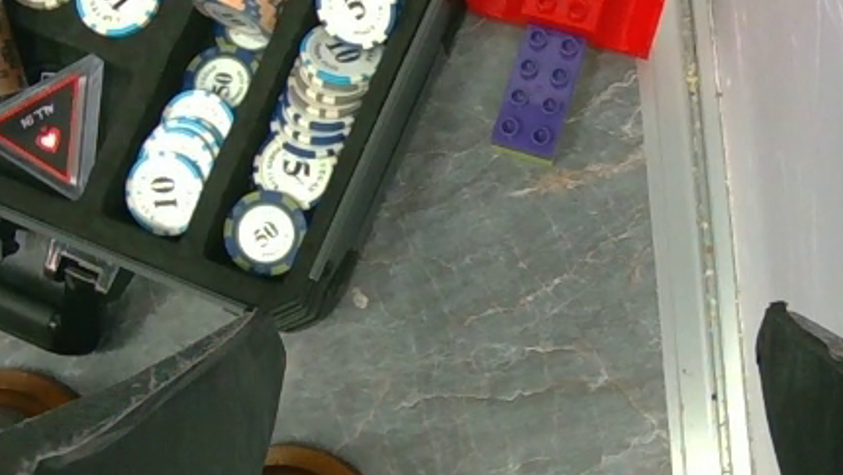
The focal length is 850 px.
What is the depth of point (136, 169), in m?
0.397
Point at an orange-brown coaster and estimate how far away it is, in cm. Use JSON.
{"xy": [14, 389], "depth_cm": 41.6}
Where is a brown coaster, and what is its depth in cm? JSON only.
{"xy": [302, 466], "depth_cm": 40.6}
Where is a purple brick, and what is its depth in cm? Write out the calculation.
Location: (540, 93)
Edge pixels: (521, 152), (559, 30)
Span in the image = sqrt((559 - 521)^2 + (152 - 30)^2) = 128 px
True span ≈ 6.5 cm
Distance from the camera = focal length * true span / span in the image = 850 * 6.5 / 128 = 43.2 cm
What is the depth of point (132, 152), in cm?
39.6
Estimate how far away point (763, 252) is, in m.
0.409
